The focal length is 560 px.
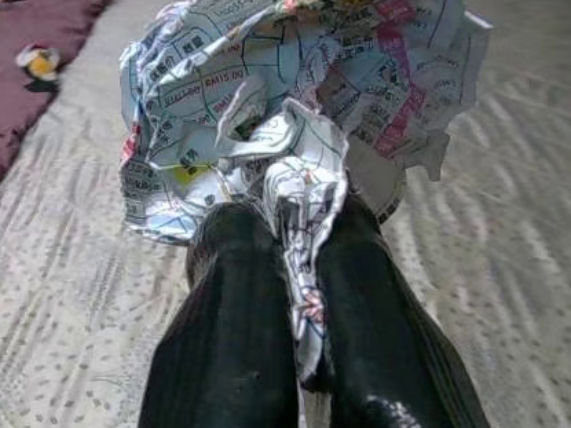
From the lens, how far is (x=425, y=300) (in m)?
0.575

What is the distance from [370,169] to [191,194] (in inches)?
1.65

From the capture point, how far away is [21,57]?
2.800 ft

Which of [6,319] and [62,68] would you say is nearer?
[6,319]

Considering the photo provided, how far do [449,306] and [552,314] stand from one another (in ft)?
0.325

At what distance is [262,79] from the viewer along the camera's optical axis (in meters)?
0.106

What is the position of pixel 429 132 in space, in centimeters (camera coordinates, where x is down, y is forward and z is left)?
(-1.9, 13.3, -3.4)

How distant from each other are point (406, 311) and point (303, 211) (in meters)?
0.021

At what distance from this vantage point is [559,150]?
79.8cm

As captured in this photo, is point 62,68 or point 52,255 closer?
point 52,255

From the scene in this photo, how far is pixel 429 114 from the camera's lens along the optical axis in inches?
5.10

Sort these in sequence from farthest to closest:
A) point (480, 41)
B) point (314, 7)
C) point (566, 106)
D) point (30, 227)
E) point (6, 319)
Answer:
point (566, 106), point (30, 227), point (6, 319), point (480, 41), point (314, 7)

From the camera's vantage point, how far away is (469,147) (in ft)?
2.586

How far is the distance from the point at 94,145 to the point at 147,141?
27.09 inches

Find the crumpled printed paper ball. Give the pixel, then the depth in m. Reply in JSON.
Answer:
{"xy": [300, 68], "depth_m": 0.106}

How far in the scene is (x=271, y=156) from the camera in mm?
96

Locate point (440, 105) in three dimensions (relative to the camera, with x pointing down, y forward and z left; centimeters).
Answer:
(-2.5, 12.9, -3.5)

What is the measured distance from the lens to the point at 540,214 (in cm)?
69.2
